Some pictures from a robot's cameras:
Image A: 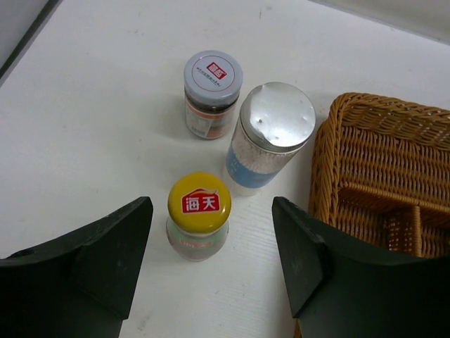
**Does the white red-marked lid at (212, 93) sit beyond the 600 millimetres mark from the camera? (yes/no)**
no

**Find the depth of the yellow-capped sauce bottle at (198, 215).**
169 millimetres

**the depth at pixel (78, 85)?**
369 millimetres

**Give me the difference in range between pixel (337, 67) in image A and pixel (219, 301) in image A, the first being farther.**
122 millimetres

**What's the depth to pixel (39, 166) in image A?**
328 millimetres

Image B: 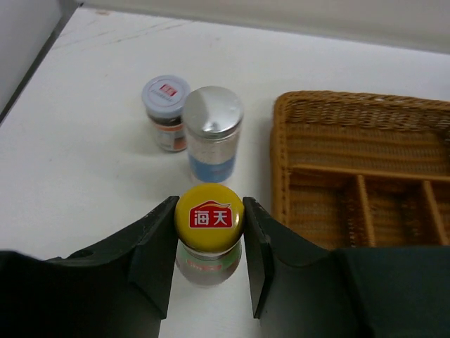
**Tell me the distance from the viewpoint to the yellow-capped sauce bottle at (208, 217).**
124 millimetres

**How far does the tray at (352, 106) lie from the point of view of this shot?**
399 millimetres

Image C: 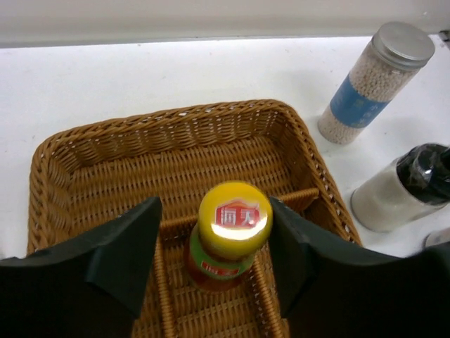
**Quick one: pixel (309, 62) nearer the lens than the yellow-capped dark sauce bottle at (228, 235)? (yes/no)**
no

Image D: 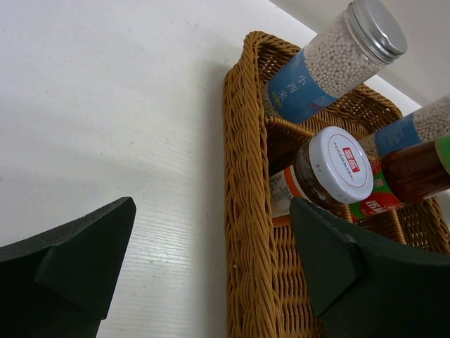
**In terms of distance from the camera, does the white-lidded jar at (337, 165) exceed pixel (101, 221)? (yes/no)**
yes

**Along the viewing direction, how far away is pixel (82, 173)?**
209 millimetres

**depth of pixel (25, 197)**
184 millimetres

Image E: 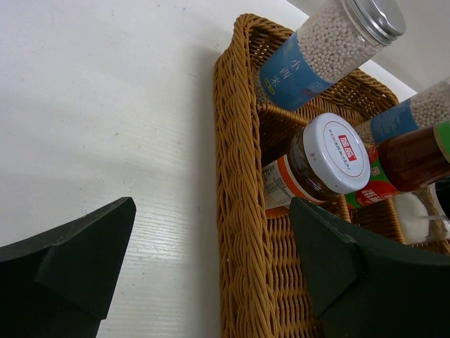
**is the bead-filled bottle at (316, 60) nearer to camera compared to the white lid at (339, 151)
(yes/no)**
no

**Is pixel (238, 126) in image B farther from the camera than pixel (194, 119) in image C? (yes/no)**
no

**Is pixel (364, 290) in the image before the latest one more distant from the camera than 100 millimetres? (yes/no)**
no

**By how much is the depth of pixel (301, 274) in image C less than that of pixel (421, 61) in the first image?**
361 millimetres

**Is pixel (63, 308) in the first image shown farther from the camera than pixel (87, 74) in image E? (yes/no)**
no

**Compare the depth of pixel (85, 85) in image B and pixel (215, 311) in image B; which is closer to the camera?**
pixel (215, 311) in image B

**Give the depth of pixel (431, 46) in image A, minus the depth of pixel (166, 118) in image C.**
149 millimetres

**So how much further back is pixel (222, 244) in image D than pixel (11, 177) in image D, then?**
60 millimetres

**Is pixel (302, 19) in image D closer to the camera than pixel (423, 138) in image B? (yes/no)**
no

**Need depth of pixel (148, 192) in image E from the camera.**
221 millimetres

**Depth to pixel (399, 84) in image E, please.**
624 millimetres

